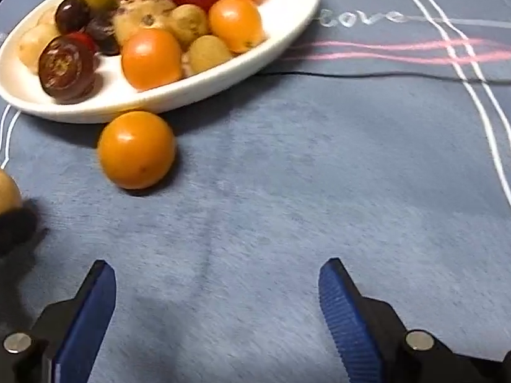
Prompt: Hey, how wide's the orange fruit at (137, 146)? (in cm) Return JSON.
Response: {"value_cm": 3.8}

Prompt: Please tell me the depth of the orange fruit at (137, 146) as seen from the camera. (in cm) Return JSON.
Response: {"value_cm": 16.9}

